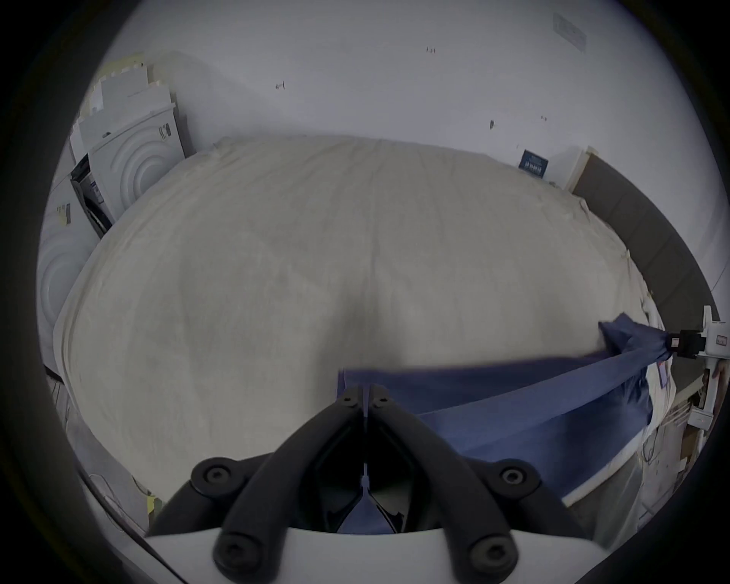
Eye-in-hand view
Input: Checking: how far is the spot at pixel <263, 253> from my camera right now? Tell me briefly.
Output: The range from the camera to the spot at pixel <263, 253> is 0.289 meters.
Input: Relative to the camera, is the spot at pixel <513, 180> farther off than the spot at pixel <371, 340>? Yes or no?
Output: yes
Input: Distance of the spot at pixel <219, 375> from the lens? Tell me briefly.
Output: In camera coordinates, the spot at pixel <219, 375> has a depth of 0.185 meters.
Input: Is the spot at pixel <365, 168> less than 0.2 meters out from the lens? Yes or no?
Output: no
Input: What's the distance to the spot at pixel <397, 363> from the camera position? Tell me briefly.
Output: The spot at pixel <397, 363> lies at roughly 0.212 meters from the camera.
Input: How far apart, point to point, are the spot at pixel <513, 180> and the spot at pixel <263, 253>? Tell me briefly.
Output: Straight-line distance, the spot at pixel <513, 180> to the spot at pixel <263, 253>: 0.864 meters.
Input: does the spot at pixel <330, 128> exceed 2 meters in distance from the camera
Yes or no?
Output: no
